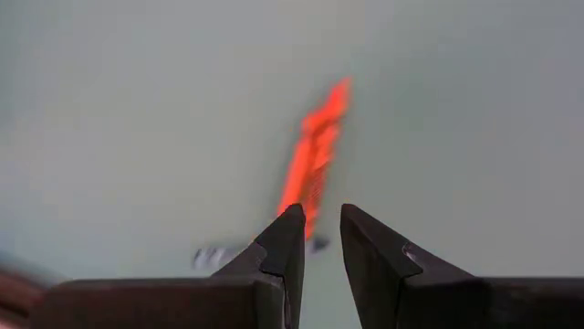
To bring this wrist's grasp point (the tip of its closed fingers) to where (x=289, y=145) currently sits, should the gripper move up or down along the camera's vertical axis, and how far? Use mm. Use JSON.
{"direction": "up", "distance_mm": 31}

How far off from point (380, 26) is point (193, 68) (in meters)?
0.10

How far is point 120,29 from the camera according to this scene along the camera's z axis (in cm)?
15.7

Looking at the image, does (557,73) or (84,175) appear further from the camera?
(84,175)

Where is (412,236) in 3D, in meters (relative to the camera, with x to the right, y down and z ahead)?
(0.069, 0.041, 0.173)

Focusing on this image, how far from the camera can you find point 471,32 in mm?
137

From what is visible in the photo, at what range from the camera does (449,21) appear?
0.449 feet

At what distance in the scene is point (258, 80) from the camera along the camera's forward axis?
0.513 feet

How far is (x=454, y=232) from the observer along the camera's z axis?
169 mm

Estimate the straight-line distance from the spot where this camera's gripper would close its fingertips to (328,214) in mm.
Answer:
67

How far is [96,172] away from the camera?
18.7 centimetres

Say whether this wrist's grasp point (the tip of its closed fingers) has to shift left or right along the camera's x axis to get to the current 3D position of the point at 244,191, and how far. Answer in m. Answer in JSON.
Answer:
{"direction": "left", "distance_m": 0.041}

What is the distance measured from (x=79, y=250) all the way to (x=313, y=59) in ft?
0.68

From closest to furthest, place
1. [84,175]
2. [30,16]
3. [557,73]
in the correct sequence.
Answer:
[557,73] → [30,16] → [84,175]

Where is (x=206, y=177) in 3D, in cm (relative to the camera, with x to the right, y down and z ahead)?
(-5.3, 0.6, 17.8)

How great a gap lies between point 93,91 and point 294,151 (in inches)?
4.80

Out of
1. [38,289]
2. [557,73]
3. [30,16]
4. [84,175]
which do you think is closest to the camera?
[557,73]

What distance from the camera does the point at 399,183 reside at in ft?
0.54

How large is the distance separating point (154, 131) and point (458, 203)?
0.18m

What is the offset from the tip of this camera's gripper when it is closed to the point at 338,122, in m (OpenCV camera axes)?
(0.013, -0.043, 0.048)

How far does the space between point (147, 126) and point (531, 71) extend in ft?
0.67

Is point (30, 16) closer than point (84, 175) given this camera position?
Yes

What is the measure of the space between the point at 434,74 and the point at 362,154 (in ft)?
0.17

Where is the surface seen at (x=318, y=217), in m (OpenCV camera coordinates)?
(0.014, 0.030, 0.177)

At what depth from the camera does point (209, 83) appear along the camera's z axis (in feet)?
0.53

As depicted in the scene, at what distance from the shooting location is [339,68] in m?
0.15
